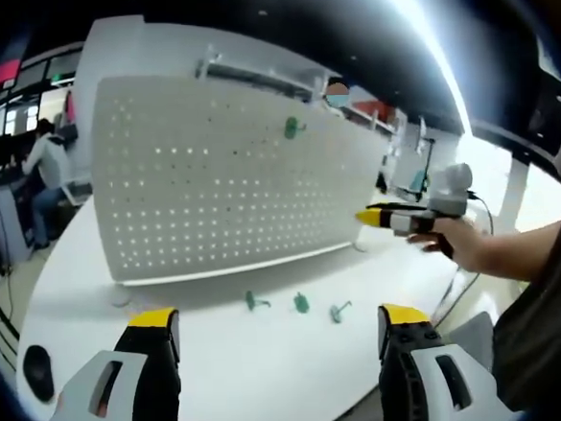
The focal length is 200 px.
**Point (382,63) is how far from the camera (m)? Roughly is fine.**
2.3 m

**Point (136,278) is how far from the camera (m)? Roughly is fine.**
0.3 m

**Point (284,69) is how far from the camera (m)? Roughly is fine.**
2.7 m

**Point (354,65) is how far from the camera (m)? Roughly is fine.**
2.7 m

